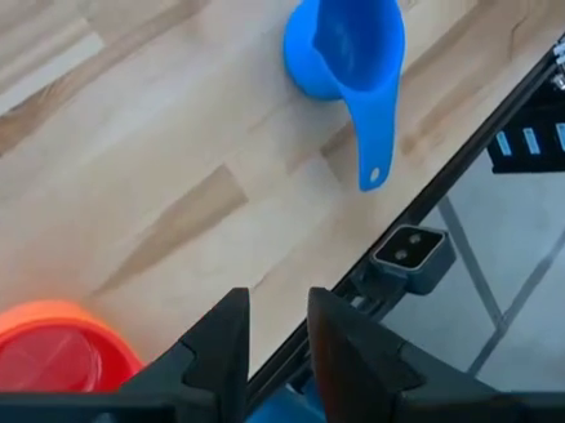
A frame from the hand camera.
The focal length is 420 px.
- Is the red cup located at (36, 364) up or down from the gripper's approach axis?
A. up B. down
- B
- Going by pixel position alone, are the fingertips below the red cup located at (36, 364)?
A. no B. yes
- A
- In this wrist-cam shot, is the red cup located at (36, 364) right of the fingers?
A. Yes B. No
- B
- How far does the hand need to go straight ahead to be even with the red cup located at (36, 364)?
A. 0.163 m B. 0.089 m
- B
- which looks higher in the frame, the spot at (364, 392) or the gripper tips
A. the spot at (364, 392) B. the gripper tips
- B
